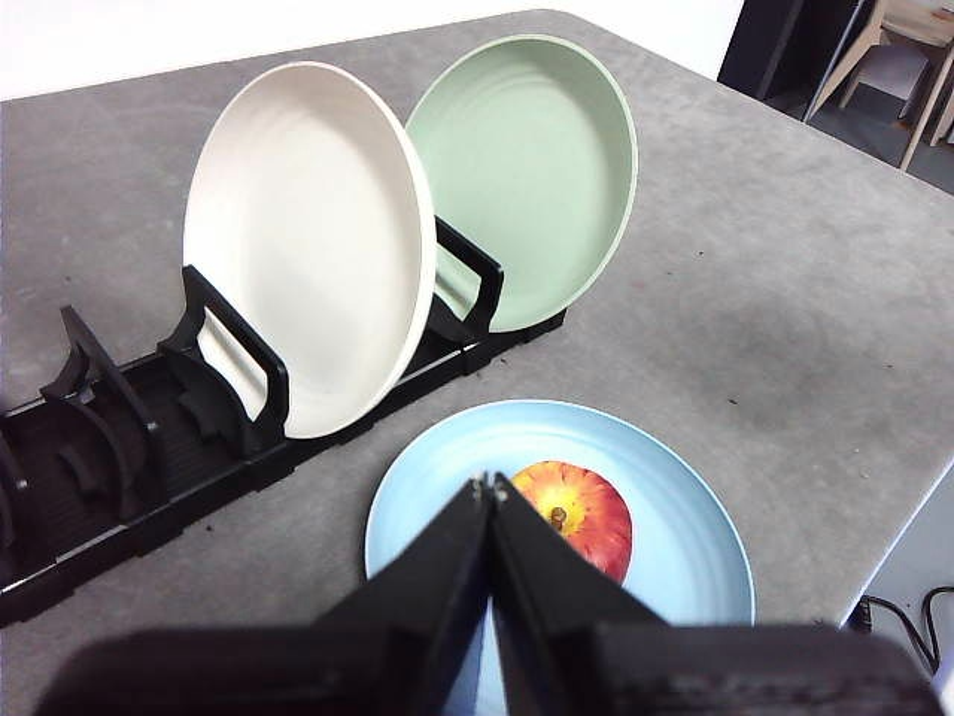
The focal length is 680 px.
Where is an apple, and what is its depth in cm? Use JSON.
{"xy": [571, 495], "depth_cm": 37.0}
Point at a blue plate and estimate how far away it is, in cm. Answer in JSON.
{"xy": [690, 573], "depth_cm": 36.7}
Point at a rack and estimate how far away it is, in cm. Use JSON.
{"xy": [124, 454], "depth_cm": 35.9}
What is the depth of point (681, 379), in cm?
49.3
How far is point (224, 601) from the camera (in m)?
0.33
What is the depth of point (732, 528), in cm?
36.9
